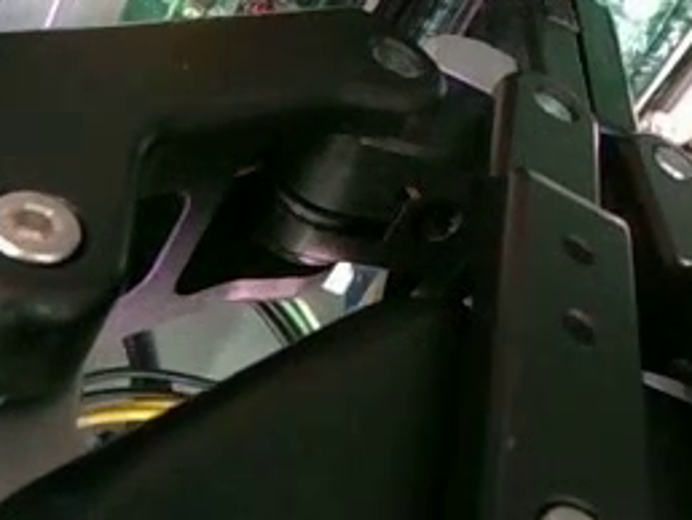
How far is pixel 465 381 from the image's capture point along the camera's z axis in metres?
0.08

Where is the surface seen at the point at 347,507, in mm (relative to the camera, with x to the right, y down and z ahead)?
(0, 16, 71)

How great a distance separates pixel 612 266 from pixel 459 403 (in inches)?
0.87

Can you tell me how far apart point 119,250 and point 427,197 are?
43mm

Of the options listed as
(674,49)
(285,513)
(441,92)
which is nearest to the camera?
(285,513)

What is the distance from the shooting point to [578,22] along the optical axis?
0.14 m

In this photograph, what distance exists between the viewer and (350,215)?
0.11 m

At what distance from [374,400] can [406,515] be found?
0.01 metres

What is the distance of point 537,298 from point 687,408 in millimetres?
19

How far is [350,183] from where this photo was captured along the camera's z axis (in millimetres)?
110

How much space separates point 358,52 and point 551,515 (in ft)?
0.19

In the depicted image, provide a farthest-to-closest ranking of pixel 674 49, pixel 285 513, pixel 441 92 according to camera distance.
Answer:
pixel 674 49 → pixel 441 92 → pixel 285 513

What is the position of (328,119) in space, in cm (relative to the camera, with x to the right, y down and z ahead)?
(-0.2, -1.4, 10.5)

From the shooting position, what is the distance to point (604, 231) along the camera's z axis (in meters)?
0.10

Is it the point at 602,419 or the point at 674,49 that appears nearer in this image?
the point at 602,419

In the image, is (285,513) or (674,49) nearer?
(285,513)

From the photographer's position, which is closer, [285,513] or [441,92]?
[285,513]

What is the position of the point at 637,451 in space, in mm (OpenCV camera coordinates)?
(20, 13, 74)

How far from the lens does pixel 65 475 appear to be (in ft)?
0.22

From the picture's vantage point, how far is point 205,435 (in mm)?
72

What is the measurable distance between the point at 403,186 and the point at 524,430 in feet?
0.14

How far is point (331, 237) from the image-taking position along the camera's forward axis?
0.11 meters

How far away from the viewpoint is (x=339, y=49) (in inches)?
4.32
